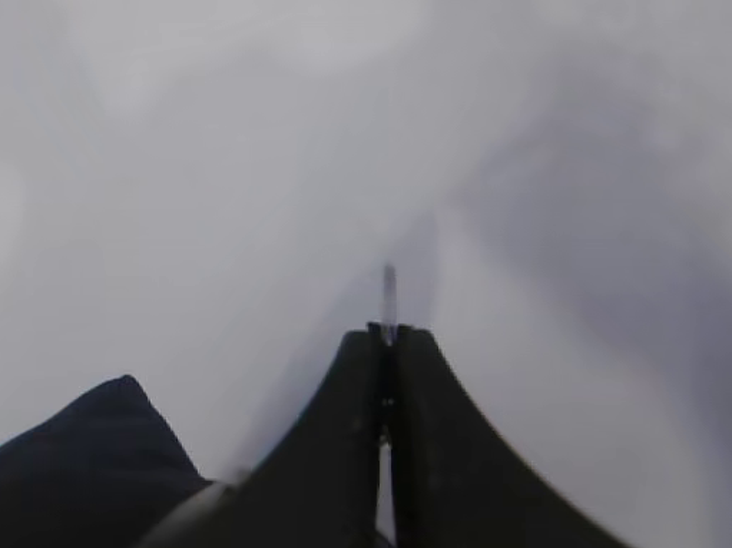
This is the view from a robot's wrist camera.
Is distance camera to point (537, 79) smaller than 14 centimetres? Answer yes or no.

no

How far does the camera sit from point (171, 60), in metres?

around 0.402 metres

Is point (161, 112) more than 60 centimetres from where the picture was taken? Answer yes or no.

no

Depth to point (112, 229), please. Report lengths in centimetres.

around 38.4 centimetres

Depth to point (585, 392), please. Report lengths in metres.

around 0.285 metres

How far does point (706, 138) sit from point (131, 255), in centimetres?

around 28.5 centimetres

